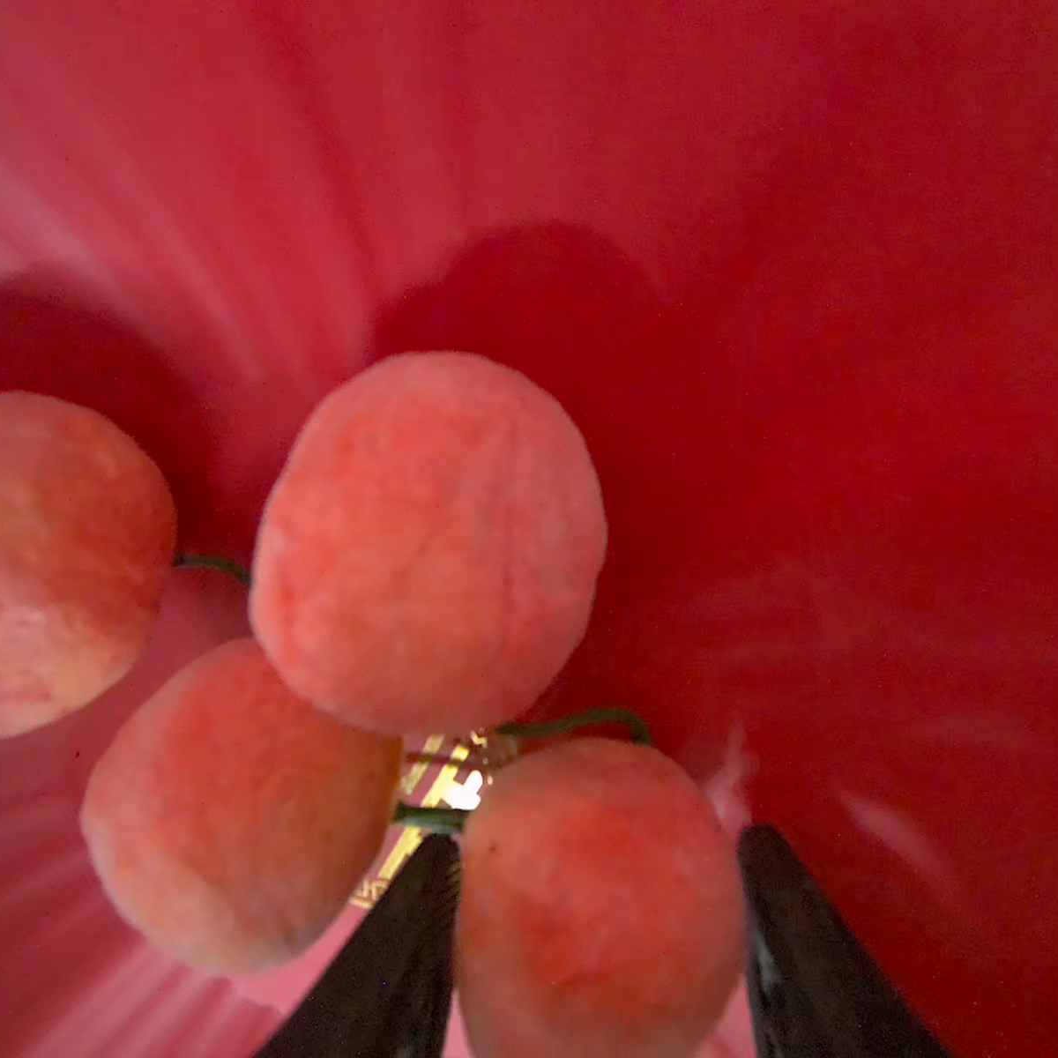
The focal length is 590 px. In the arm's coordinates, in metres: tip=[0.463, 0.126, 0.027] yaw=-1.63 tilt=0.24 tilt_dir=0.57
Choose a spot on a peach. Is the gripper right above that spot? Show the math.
Peach: at (593, 916)
Spot straight below the gripper: (602, 865)
Gap right in the image: about 0.001 m
Gap up in the image: about 0.009 m, after correcting for the viewing angle (in raw pixels, the point is below the landing spot)
Image right, in the arm's axes = (cos(yaw), sin(yaw)) = (cos(-1.63), sin(-1.63)) = (-0.059, -0.998)
Image up, in the arm's axes = (-sin(yaw), cos(yaw)) = (0.998, -0.059)
Move = gap right * image right + gap up * image up = 0.001 * (-0.059, -0.998) + 0.009 * (0.998, -0.059) = (0.009, -0.002) m
New position = tip + move = (0.463, 0.126) + (0.009, -0.002) = (0.472, 0.124) m
Length of the move = sqrt(0.009^2 + (-0.002)^2) = 0.009 m
Lined up (within 0.02 m)? 0.009 < 0.02, so yes
